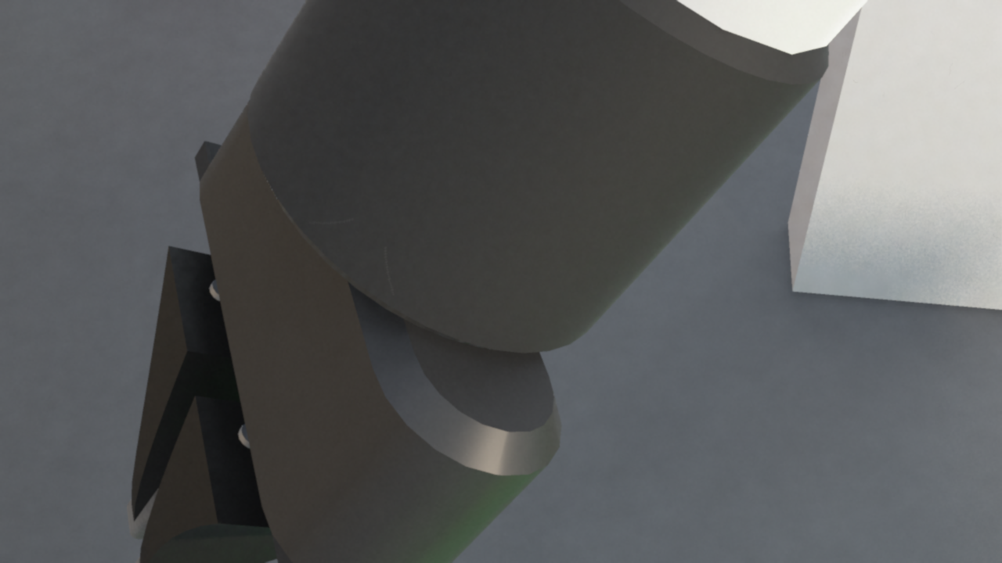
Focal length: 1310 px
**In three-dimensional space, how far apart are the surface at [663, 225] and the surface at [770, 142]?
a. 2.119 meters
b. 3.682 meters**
a

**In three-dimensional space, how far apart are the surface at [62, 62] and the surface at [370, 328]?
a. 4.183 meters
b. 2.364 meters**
b

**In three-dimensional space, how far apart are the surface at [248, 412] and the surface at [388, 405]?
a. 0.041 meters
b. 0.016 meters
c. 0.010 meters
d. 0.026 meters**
a

